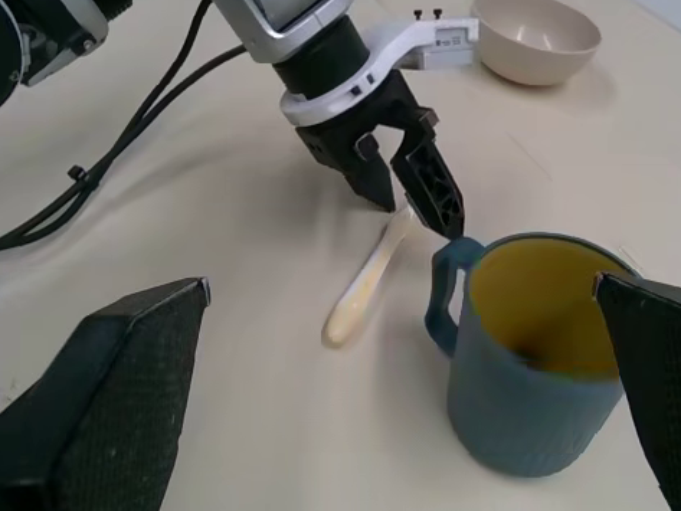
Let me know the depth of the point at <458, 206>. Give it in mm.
321 millimeters
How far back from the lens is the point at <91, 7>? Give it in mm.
245 millimeters
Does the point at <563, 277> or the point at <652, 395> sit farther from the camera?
The point at <563, 277>
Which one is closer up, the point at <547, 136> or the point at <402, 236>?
The point at <402, 236>
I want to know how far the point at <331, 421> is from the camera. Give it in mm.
275 millimeters
